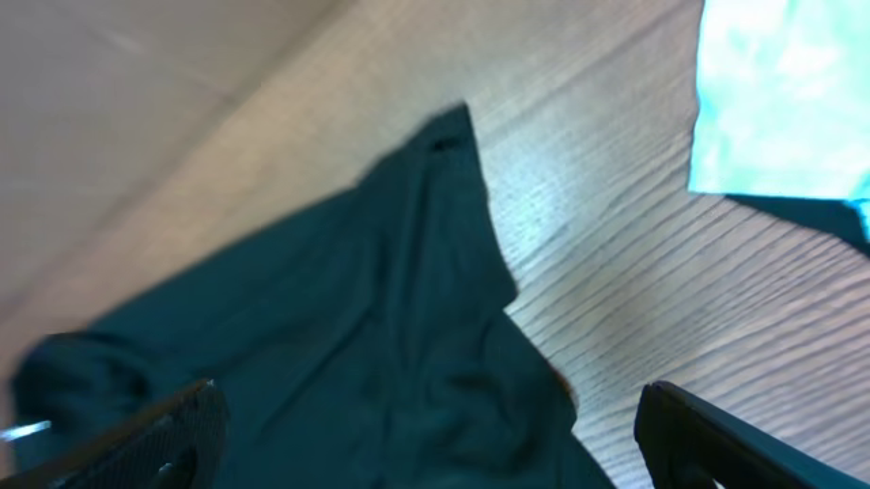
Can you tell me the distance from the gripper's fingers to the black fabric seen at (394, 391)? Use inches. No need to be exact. 11in
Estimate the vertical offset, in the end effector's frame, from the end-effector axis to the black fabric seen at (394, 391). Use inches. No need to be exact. 7in down
